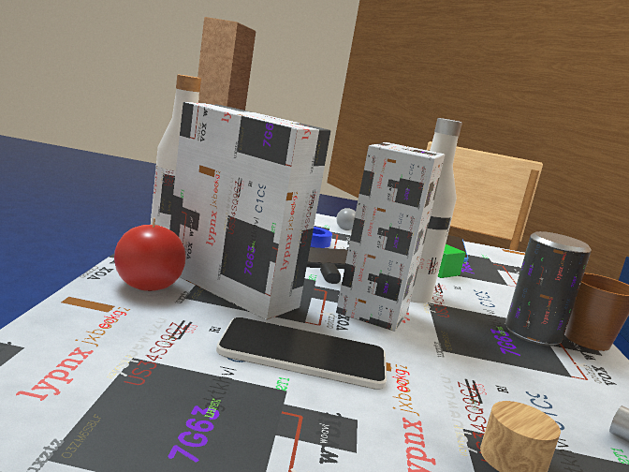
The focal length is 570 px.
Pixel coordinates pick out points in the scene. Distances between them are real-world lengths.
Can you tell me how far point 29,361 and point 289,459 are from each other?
228 millimetres

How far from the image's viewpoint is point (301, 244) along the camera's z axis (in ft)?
2.050

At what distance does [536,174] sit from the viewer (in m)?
2.138

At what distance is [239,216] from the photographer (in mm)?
616

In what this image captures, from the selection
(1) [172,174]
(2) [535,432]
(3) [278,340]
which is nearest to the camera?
(2) [535,432]

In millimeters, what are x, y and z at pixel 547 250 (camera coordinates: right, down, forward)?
(260, 16, 656)

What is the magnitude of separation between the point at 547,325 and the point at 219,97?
226.4cm

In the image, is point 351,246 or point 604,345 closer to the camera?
point 351,246

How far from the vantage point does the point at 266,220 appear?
59.5 cm

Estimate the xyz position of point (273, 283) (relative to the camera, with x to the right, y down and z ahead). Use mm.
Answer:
(-43, 50, 602)

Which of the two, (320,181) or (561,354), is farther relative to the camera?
(561,354)

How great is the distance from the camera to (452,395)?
52.9 centimetres

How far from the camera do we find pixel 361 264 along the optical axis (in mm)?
642

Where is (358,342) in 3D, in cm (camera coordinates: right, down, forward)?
(4.5, 10.7, 58.2)

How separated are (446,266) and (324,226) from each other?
262 millimetres

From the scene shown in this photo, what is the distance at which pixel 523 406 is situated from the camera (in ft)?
1.506

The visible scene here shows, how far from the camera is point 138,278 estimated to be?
0.598m

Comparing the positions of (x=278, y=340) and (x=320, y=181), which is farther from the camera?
(x=320, y=181)

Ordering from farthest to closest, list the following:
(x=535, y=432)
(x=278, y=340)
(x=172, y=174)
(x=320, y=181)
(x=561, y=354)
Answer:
1. (x=172, y=174)
2. (x=561, y=354)
3. (x=320, y=181)
4. (x=278, y=340)
5. (x=535, y=432)

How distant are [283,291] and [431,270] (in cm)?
21.7

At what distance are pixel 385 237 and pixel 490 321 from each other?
203 mm

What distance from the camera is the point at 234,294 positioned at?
24.98 inches

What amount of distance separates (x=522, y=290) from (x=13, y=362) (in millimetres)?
539
